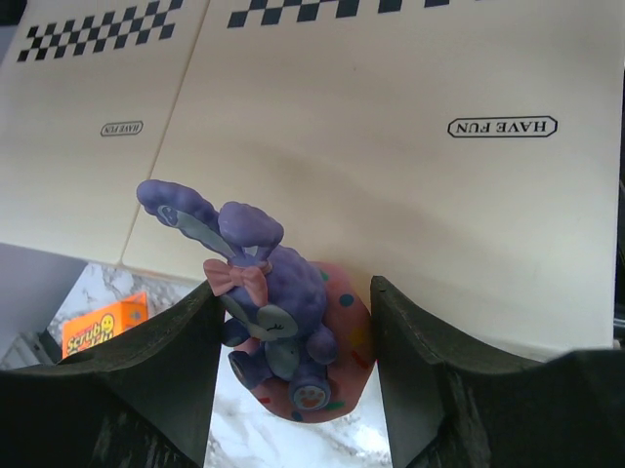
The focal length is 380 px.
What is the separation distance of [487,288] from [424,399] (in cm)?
8.4

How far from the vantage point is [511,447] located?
1.90 inches

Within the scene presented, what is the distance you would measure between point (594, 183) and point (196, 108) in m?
0.207

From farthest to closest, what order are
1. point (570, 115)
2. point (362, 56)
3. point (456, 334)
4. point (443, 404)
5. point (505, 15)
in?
point (362, 56) → point (505, 15) → point (570, 115) → point (456, 334) → point (443, 404)

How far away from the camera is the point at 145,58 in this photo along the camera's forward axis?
26.7 centimetres

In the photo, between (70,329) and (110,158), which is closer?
(110,158)

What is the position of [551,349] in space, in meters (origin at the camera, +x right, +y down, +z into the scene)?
(0.082, 0.039, 0.131)

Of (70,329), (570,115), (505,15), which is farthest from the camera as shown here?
(70,329)

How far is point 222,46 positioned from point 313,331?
200mm

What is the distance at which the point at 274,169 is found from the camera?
0.198 meters

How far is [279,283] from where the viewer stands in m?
0.113

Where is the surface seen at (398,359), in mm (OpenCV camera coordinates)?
(21, 31, 96)

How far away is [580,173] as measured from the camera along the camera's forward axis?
0.470 feet

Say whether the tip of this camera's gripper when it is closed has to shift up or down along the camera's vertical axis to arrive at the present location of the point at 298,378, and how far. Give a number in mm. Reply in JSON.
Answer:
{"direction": "down", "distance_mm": 27}

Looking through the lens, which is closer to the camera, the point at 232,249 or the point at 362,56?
the point at 232,249

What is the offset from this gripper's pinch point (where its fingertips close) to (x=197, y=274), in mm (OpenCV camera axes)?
(-54, 0, 47)

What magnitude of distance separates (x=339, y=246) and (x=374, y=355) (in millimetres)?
55

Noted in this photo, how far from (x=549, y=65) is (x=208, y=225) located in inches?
6.11

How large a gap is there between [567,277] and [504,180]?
4.3cm

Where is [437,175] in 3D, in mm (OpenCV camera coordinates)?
(53, -26, 165)

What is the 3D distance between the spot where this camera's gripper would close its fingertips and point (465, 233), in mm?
70

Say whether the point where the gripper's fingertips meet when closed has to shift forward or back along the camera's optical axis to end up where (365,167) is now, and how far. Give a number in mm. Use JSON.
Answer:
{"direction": "forward", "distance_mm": 30}

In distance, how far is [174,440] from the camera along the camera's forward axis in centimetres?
8.7

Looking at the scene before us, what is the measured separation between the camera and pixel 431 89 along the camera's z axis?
17.8 centimetres

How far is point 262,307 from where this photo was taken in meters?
0.111

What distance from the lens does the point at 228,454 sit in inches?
16.12

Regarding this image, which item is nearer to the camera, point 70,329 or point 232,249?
point 232,249
